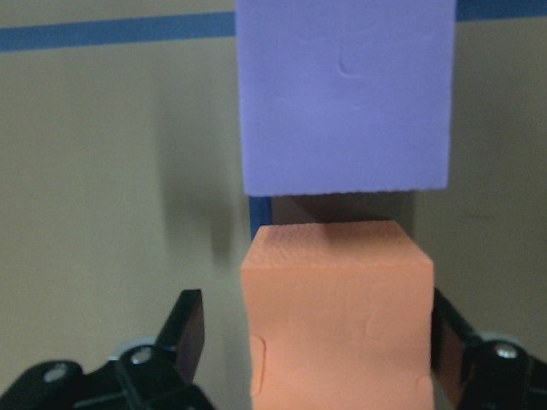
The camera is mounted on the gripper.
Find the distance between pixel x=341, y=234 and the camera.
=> Roughly 16.0 cm
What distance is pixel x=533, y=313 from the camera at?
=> Roughly 18.3 cm
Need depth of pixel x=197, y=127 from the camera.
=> Roughly 17.9 cm
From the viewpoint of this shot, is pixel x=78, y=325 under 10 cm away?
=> Nope
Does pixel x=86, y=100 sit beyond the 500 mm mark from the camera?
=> Nope
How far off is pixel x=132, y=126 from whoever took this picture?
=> Roughly 18.2 cm
